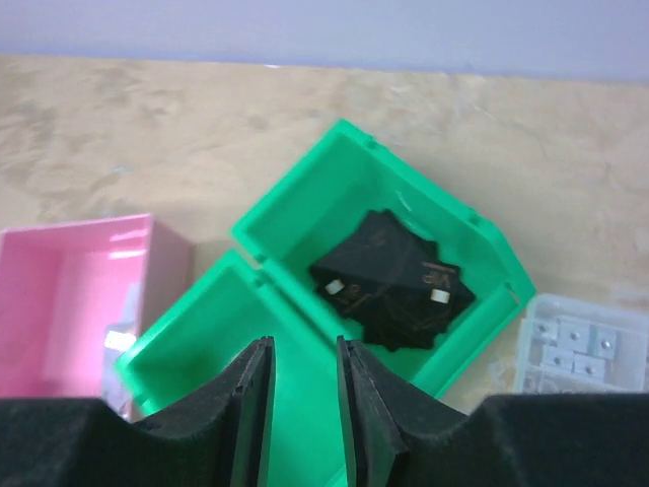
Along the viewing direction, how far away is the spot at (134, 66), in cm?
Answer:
50.8 centimeters
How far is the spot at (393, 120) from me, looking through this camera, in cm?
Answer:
41.0 centimeters
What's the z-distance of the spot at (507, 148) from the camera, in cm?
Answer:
37.8 centimeters
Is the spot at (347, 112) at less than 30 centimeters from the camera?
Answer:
No
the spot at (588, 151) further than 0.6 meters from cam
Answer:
No
